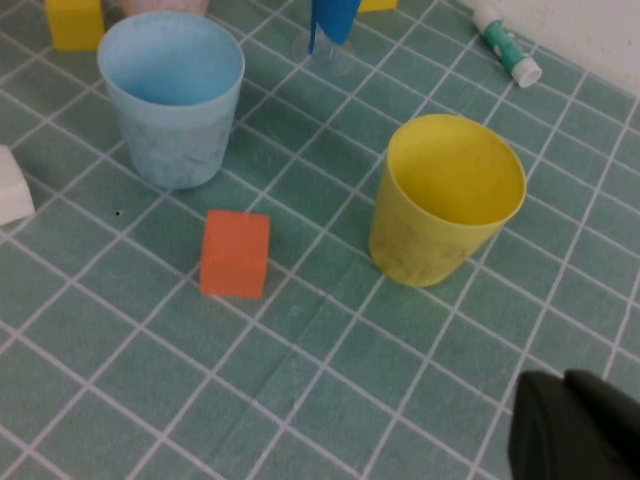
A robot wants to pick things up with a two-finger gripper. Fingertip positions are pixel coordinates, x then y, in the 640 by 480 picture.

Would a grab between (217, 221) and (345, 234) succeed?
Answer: No

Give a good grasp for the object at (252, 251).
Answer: [[183, 260], [279, 269]]

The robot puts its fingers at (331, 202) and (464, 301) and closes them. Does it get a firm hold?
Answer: No

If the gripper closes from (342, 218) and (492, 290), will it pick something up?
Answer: No

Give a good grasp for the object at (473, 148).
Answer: [[369, 164], [506, 239]]

